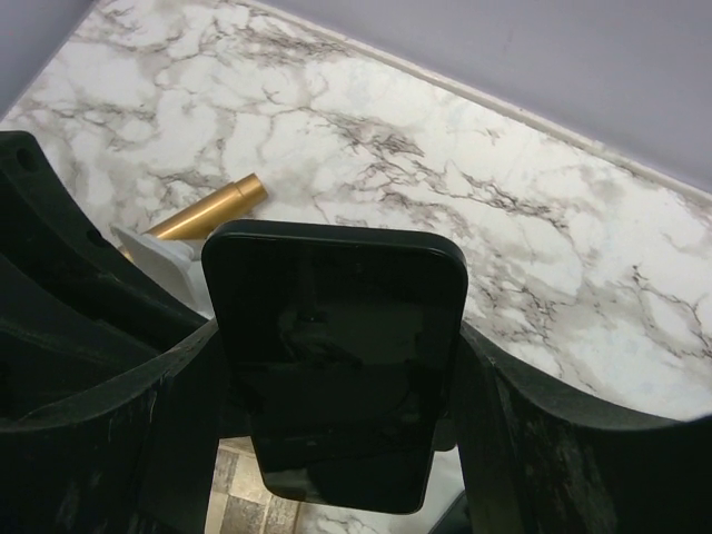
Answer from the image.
Between pixel x=316, y=49 and pixel x=690, y=348, the object deeper in the scene is pixel x=316, y=49.
Of pixel x=142, y=38 and pixel x=22, y=198, the lower depth value goes to pixel x=22, y=198.
Of the two, pixel x=496, y=452 and pixel x=206, y=375, the one nearest the camera is pixel x=496, y=452.
Pixel x=478, y=394 appears at a camera distance of eleven centimetres.
The 3D distance between pixel x=142, y=38 and pixel x=22, y=198 comes to forty-five centimetres.
